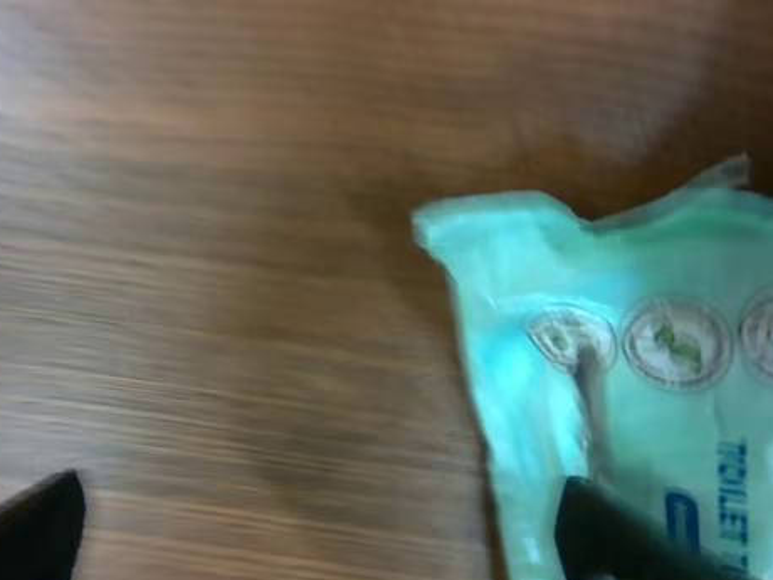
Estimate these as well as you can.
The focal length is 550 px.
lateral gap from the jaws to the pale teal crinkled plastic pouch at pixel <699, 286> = right: 2.7 inches
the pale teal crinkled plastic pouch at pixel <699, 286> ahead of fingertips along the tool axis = 0.7 inches
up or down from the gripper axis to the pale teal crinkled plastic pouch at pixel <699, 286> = up
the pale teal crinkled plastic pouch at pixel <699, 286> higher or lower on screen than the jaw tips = higher
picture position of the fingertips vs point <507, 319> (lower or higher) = lower
